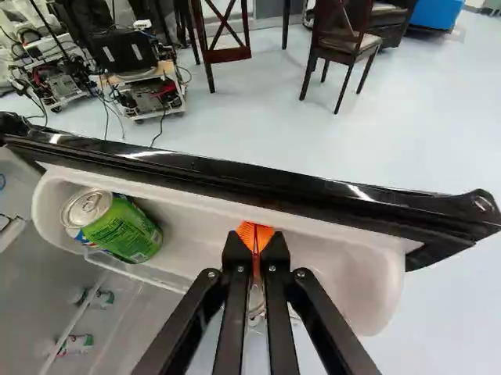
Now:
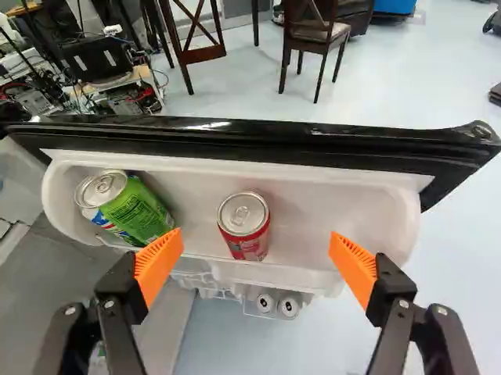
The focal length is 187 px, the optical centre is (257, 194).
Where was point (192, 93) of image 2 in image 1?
[213, 91]
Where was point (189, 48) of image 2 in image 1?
[215, 48]
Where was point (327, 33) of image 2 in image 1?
[356, 44]
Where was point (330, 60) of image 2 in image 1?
[356, 72]
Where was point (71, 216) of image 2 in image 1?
[58, 227]
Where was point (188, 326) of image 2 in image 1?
hidden
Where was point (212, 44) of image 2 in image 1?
[238, 45]
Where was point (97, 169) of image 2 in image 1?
[86, 187]
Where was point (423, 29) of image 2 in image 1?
[461, 47]
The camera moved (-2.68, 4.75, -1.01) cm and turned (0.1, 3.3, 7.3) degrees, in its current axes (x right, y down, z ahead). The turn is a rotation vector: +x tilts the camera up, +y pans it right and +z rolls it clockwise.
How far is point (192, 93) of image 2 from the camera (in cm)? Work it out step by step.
In image 1: (213, 91)
Lens distortion: small
With the camera's turn undone = (213, 91) rotated by (-0.1, -3.3, -7.3) degrees = (189, 97)
Parallax in y = 97 − 93 = 4 px, too small to triangulate
Depth by eye ≈ 176.5 cm
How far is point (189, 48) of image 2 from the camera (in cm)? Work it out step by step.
In image 1: (215, 48)
Lens distortion: small
With the camera's turn undone = (215, 48) rotated by (-0.1, -3.3, -7.3) degrees = (185, 53)
Parallax in y = 53 − 48 = 5 px, too small to triangulate
Depth by eye ≈ 145.0 cm
